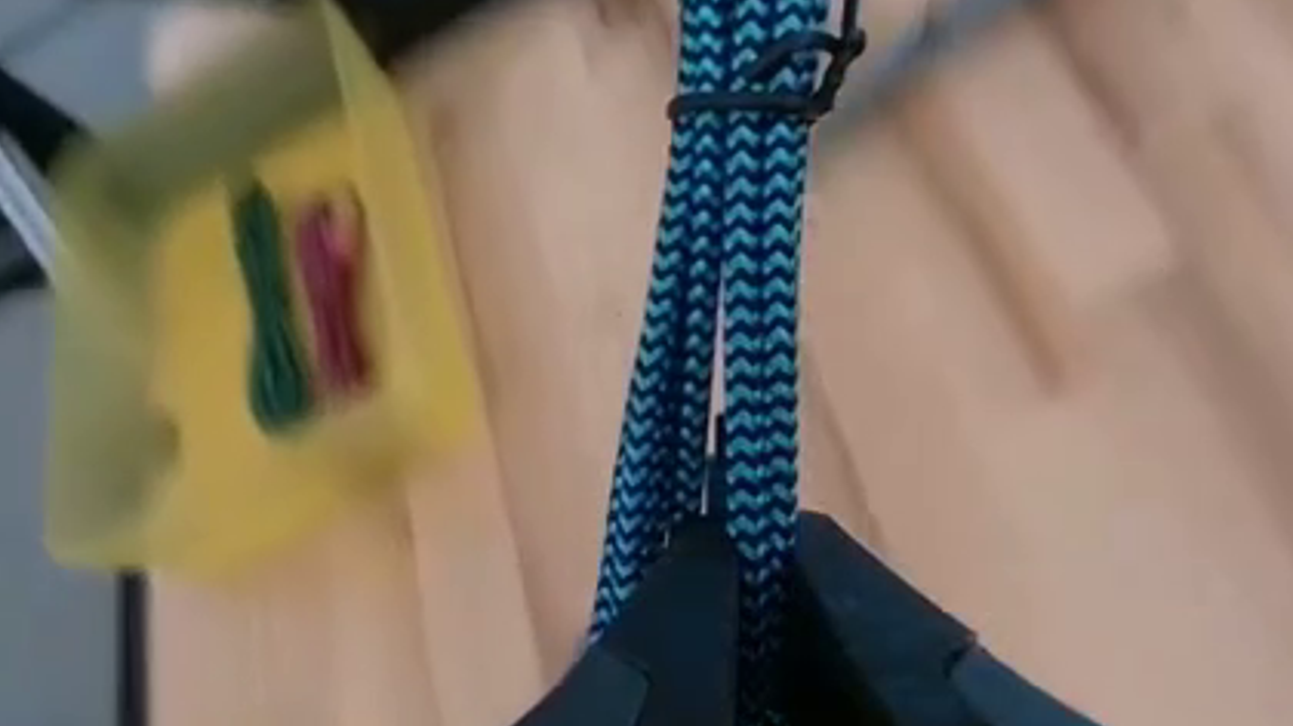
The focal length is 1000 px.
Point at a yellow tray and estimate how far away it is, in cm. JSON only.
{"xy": [284, 136], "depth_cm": 57.3}
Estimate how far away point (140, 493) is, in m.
0.48
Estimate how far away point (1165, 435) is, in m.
0.33
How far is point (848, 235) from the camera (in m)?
0.41
